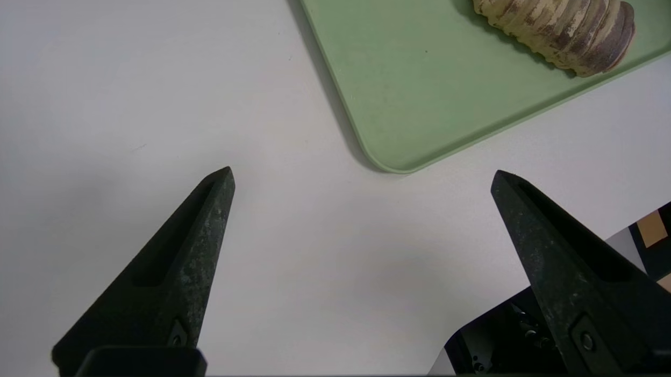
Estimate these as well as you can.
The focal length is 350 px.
> From where this photo was taken, how far away is the spot at pixel (628, 243) (cm)?
44.9 cm.
> Please estimate how far the spot at pixel (157, 52) lies from the spot at pixel (419, 24). Report lengths in cm.
20.5 cm.
> I want the one farther from the camera, the spot at pixel (157, 52) or the spot at pixel (655, 132).
The spot at pixel (655, 132).
> Is the spot at pixel (419, 24) less than 40 cm out from the lens? Answer yes or no.
Yes.
> I want to know how far the spot at pixel (250, 214) is from the camera. Report lengths in cm.
25.6 cm.
> What's the as-the-crow-flies distance from the spot at pixel (254, 34) to the spot at pixel (628, 243) (cm)?
51.9 cm.
> Compute the norm of the vector from the spot at pixel (12, 355) to the spot at pixel (250, 214). Report lengths in cm.
17.2 cm.
